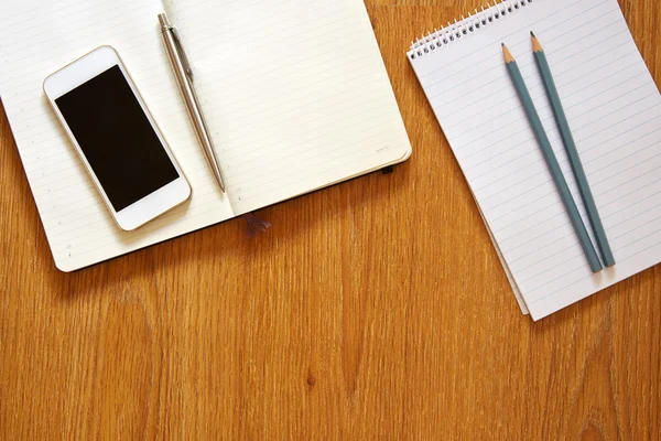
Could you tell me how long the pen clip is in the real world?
0.040 meters
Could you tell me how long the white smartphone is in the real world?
0.123 meters
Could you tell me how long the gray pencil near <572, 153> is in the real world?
0.173 meters
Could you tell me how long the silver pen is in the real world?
0.132 meters
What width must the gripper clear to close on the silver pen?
0.008 meters
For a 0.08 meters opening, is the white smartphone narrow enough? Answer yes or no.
yes
